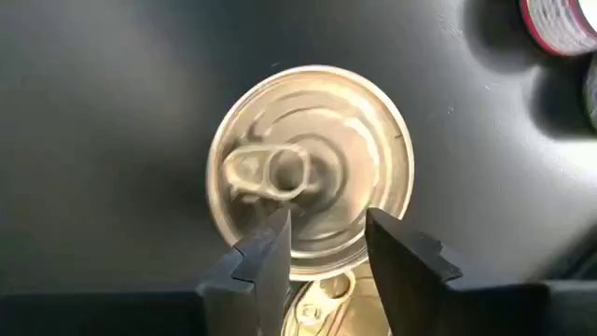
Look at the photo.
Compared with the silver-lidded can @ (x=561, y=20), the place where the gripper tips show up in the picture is lower.
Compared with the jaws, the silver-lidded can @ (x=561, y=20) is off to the right.
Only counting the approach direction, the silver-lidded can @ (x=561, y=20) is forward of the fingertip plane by 11 centimetres.
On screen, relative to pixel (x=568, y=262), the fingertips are higher.
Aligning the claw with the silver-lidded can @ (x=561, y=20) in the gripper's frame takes 14 centimetres to the right and 8 centimetres up.
